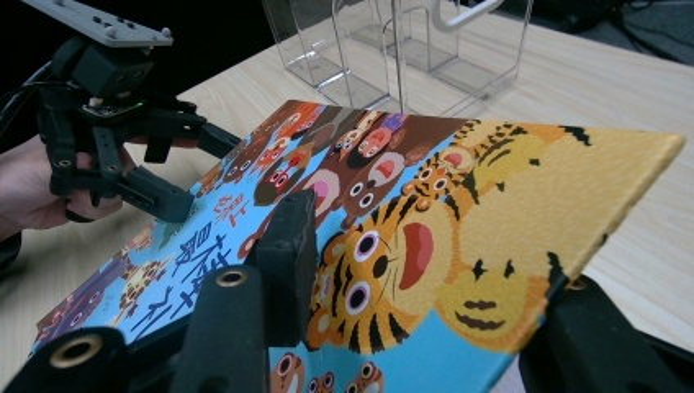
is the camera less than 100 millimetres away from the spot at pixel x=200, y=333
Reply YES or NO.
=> YES
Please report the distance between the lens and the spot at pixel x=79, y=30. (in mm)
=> about 203 millimetres
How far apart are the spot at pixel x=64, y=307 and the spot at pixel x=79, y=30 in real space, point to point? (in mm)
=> about 192 millimetres
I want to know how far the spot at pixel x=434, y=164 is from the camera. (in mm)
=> about 99 millimetres
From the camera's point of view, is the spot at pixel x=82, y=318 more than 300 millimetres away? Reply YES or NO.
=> NO
